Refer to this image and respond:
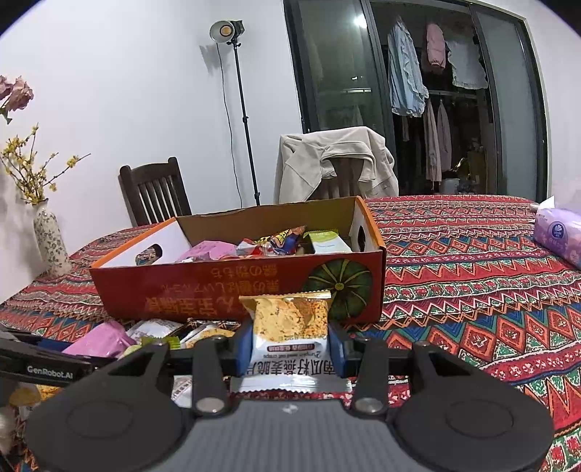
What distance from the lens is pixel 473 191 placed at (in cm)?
304.6

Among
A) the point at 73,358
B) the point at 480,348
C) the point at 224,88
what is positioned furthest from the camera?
the point at 224,88

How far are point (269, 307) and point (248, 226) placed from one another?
0.333 metres

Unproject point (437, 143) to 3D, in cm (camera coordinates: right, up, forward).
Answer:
(167.7, 136.1, 255.9)

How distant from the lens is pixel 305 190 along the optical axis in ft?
3.917

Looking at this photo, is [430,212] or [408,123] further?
[408,123]

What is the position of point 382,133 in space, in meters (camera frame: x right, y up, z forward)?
(0.692, 0.976, 1.803)

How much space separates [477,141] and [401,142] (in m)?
1.335

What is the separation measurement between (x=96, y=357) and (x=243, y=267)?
146 mm

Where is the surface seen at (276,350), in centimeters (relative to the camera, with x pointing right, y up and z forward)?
(-0.7, -4.1, 12.0)

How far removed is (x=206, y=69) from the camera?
1452mm

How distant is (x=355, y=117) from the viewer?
186.7 cm

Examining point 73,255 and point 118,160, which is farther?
point 118,160

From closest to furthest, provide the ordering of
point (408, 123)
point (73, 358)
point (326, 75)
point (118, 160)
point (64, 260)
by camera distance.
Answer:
point (73, 358) < point (64, 260) < point (118, 160) < point (326, 75) < point (408, 123)

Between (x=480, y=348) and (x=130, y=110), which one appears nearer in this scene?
(x=480, y=348)

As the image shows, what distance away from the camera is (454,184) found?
10.131 feet

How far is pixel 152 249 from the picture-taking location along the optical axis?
386 mm

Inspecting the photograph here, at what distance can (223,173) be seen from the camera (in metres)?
1.697

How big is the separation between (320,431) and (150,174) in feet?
3.931

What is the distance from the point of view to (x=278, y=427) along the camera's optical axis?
0.049 metres

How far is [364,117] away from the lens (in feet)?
6.066

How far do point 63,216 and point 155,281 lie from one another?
27.11 inches

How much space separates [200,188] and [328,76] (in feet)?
4.399
